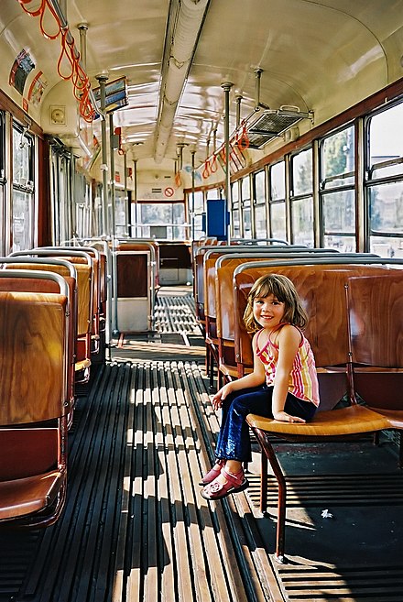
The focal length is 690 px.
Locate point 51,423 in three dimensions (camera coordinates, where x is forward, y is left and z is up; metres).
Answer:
(2.16, 0.47, -0.38)

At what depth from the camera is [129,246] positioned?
7273mm

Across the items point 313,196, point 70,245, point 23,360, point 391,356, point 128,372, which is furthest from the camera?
point 70,245

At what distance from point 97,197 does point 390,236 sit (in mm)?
9397

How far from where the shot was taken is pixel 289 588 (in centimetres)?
208

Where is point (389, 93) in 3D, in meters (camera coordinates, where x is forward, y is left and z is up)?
(5.11, -1.40, 1.54)

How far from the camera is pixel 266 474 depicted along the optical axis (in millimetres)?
2637

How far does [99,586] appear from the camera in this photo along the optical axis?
207cm

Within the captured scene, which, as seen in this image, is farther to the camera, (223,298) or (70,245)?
(70,245)

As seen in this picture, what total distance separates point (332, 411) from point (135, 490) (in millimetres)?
884

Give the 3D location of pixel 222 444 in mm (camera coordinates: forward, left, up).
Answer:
(2514, -75, -525)

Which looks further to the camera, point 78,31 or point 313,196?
point 313,196

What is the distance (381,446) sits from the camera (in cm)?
343

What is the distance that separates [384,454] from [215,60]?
5.21 m

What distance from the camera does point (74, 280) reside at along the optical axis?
2740 mm

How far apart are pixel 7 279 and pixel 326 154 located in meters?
4.82

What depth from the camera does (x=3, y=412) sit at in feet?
6.77

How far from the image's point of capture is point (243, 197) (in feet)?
40.9

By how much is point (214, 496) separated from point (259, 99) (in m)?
6.73

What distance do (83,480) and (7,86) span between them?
3.87m

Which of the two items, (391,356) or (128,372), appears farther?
(128,372)

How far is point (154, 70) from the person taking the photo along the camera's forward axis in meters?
7.84

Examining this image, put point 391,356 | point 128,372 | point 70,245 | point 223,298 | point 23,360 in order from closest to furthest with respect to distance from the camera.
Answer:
1. point 23,360
2. point 391,356
3. point 223,298
4. point 128,372
5. point 70,245
